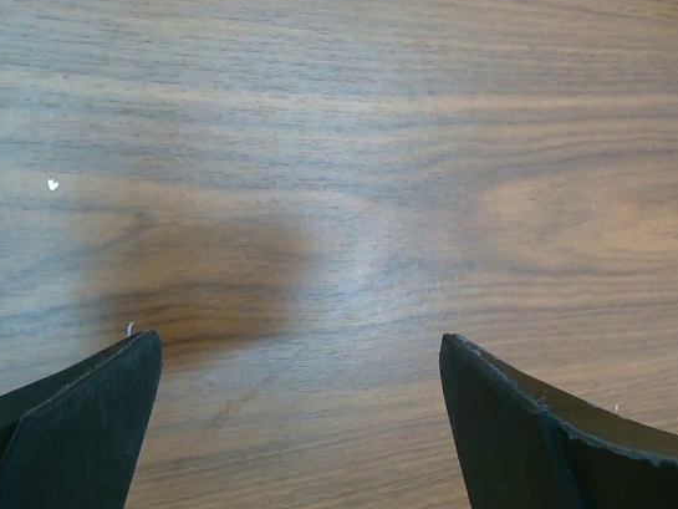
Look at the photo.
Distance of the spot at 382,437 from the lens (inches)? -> That's 9.2 in.
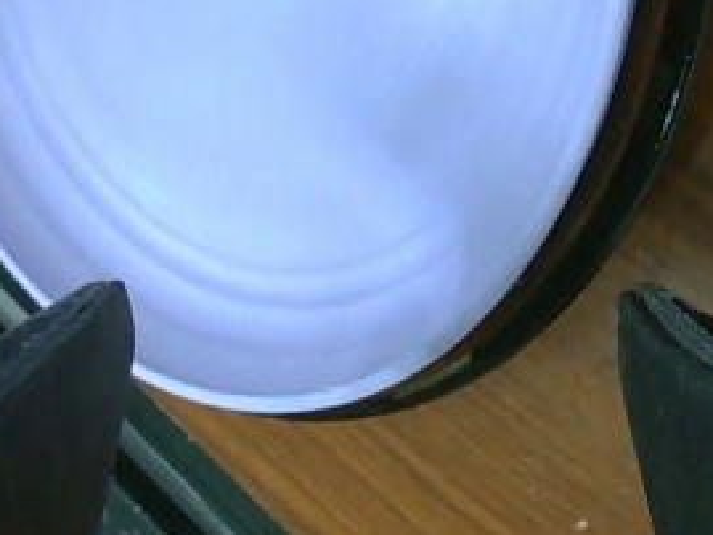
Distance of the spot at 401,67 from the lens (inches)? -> That's 7.4 in.
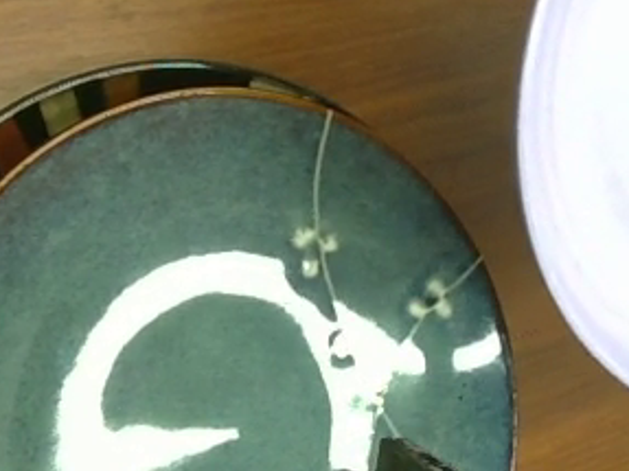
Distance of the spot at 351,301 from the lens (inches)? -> That's 11.5 in.
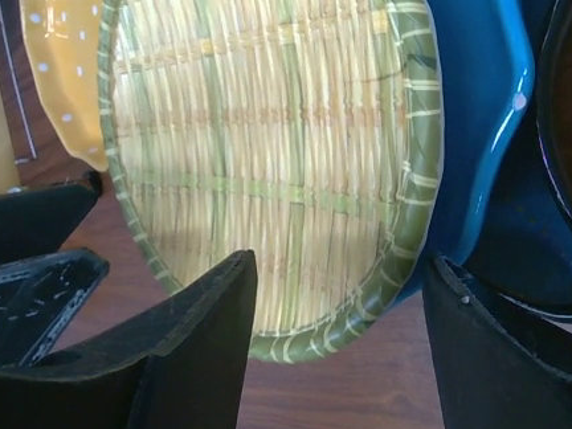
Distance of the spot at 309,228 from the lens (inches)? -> That's 7.0 in.
